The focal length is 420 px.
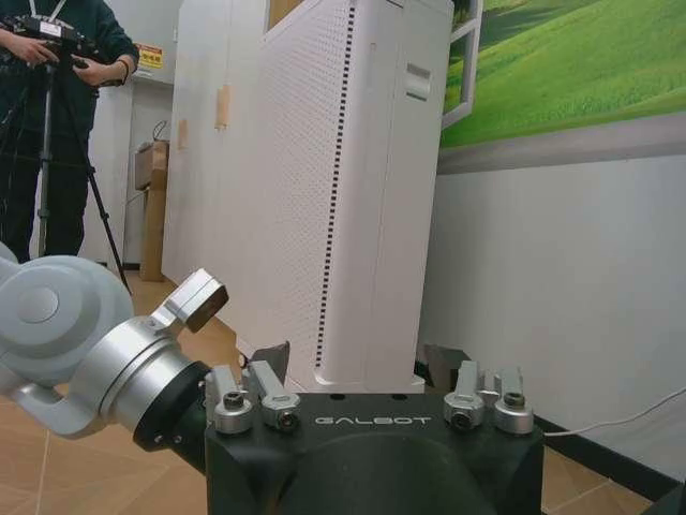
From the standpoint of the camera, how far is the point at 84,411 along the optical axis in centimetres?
27.2

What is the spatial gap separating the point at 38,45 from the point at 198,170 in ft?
2.722

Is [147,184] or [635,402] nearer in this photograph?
[635,402]

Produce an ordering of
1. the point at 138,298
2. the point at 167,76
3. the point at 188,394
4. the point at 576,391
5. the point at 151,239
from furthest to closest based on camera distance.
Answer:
the point at 167,76 → the point at 151,239 → the point at 138,298 → the point at 576,391 → the point at 188,394

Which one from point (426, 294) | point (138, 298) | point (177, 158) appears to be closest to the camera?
point (426, 294)

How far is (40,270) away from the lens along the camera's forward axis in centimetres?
28.2

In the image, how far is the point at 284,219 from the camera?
3.647 feet

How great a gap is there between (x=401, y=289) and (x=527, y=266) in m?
0.351

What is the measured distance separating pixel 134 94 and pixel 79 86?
1.344 metres

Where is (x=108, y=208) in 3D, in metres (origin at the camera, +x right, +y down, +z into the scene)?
(-1.728, -0.388, 3.184)

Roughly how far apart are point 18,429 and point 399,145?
3.360 feet

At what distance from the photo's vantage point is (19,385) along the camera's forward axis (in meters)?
0.281

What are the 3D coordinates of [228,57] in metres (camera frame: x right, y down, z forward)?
(-0.437, -0.831, 1.714)

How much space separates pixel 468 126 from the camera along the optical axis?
4.163 ft

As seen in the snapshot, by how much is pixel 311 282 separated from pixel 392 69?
516 millimetres

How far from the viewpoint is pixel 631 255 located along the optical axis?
880 millimetres

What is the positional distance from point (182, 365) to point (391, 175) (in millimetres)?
767

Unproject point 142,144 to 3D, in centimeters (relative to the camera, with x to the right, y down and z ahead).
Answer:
(-144.1, -85.9, 311.2)

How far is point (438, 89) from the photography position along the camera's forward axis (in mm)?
1019

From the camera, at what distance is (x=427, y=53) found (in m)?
0.983

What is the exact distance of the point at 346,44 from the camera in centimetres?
89.5

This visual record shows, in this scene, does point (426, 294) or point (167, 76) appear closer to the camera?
point (426, 294)

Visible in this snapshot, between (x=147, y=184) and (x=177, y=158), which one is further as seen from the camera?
(x=147, y=184)
